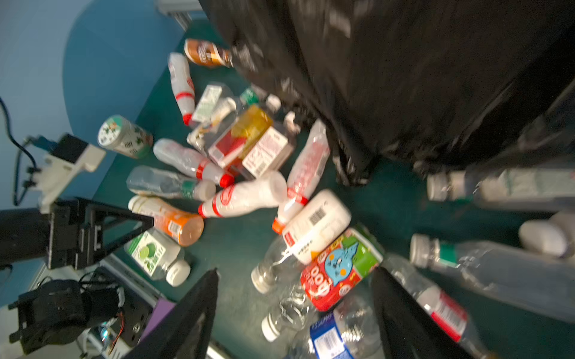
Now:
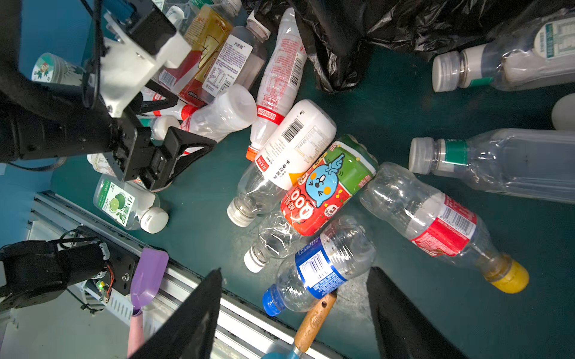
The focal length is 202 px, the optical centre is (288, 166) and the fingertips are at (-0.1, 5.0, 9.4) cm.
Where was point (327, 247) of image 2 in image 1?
[340, 325]
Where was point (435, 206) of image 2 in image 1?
[433, 300]
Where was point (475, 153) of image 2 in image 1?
[463, 256]
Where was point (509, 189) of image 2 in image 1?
[489, 292]
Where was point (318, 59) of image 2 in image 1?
[340, 161]
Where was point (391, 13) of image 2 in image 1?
[397, 145]
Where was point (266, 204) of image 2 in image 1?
[286, 274]
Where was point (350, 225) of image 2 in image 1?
[361, 306]
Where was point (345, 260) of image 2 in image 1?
[355, 340]
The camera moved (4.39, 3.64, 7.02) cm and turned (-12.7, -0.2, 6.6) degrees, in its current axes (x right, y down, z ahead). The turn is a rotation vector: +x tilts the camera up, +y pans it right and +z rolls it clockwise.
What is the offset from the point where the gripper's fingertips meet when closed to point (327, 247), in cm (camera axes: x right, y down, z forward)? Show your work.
In image 1: (340, 325)
Lens distortion: small
Without the rotation = (340, 325) rotated by (12.7, 0.2, -6.6) degrees = (347, 257)
Disparity in x = 347 - 327 = 20 px
Pixels from centre = 347 - 288 = 59 px
Depth = (focal length * move right - pixels from centre * move ahead) / disparity = (202 * 4.39 - 59 * 7.02) / 20 = (886.78 - 414.18) / 20 = 472.6 / 20 = 23.6 cm
Right of the camera ≈ 4.6 cm
Down from the camera ≈ 8.8 cm
From the fingertips = (right, down, depth) - fingertips = (4.6, 8.8, 23.6) - (-0.1, 5.0, 9.4) = (4.7, 3.8, 14.2) cm
Between the fingers? no
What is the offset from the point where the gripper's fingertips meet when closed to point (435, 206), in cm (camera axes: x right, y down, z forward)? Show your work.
In image 1: (433, 300)
Lens distortion: small, but non-square pixels can throw off triangulation
Depth by eye ≈ 19.9 cm
Right of the camera ≈ 14.6 cm
Down from the camera ≈ 3.7 cm
From the fingertips = (right, down, depth) - fingertips = (14.6, 3.7, 19.9) - (-0.1, 5.0, 9.4) = (14.7, -1.3, 10.5) cm
Between the fingers? no
